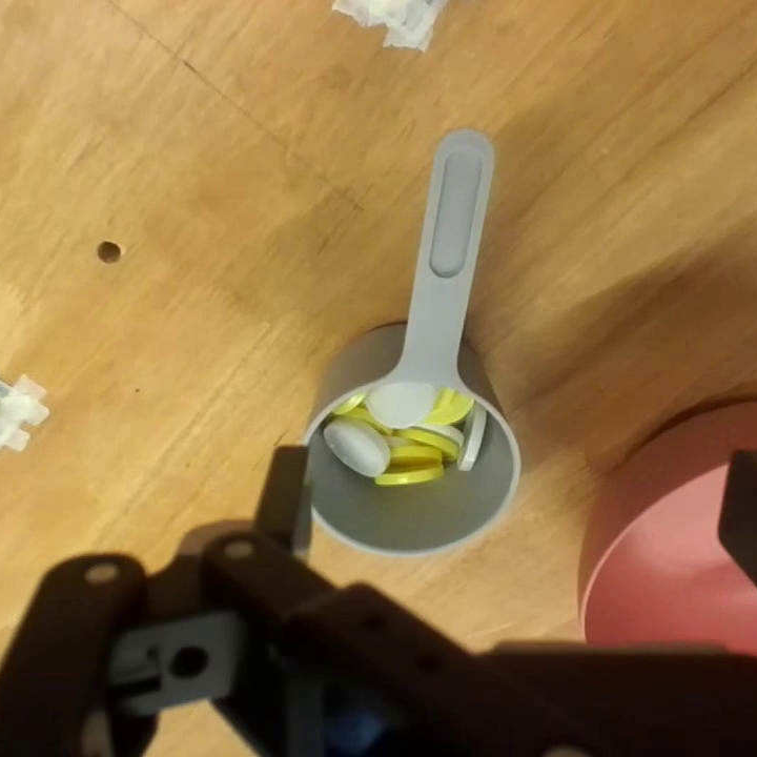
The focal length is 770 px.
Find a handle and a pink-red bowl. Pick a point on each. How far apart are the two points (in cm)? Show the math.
Handle: pixel (466, 159), depth ≈ 23.7 cm
Pink-red bowl: pixel (667, 592), depth ≈ 38.8 cm
Gap in the image plane ≈ 21.2 cm
Depth gap = 38.8 − 23.7 = 15.1 cm
Total distance = √(gap in the image plane² + depth gap²) = √(21.2² + 15.1²) = 26.0 cm
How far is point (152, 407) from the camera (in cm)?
35.1
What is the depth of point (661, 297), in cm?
31.9
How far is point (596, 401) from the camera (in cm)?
34.6
